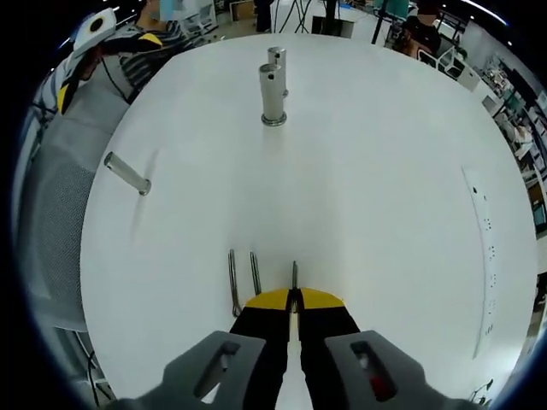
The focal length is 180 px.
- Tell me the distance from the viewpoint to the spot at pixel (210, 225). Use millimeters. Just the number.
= 139
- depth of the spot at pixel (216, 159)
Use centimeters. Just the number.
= 16
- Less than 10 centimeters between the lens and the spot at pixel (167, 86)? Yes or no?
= no
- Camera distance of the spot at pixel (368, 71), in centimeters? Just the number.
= 23
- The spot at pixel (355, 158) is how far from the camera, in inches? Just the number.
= 6
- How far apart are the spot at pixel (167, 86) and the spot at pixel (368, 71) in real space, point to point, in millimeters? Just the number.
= 376
